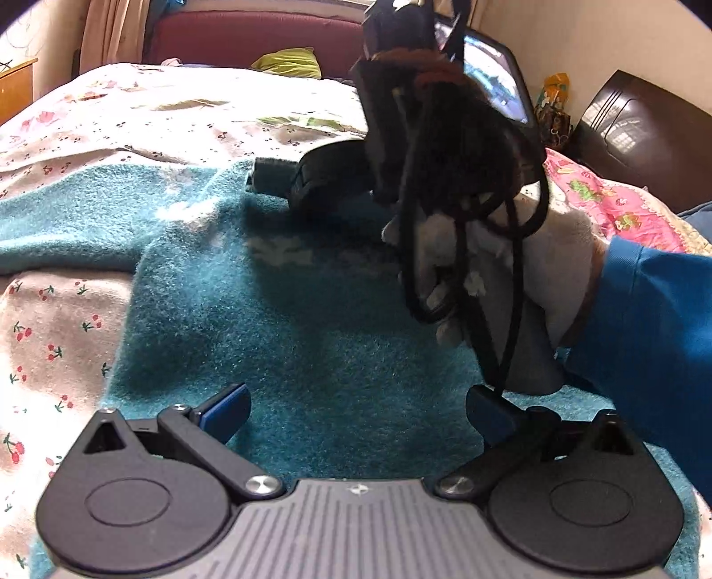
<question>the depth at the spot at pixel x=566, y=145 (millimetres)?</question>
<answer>around 1136 mm</answer>
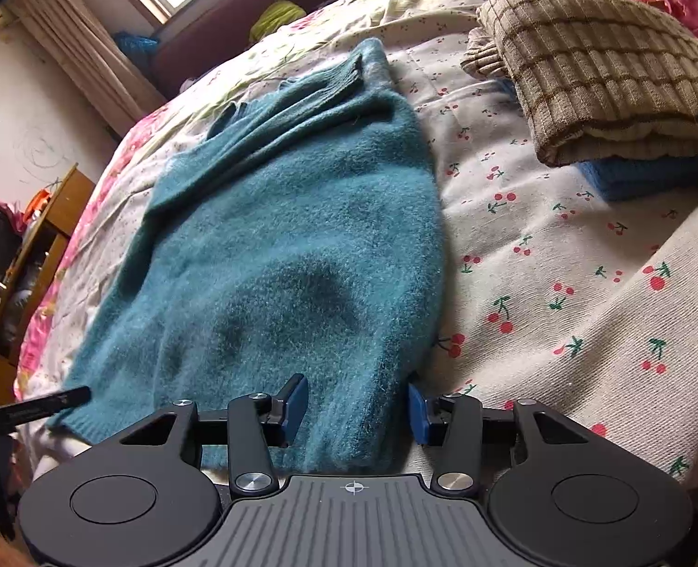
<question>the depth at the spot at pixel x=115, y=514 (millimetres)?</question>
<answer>around 38 mm</answer>
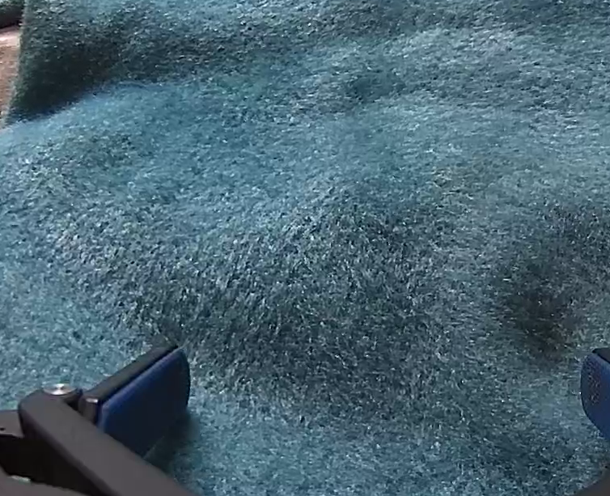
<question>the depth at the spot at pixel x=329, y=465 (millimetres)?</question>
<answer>around 147 mm</answer>
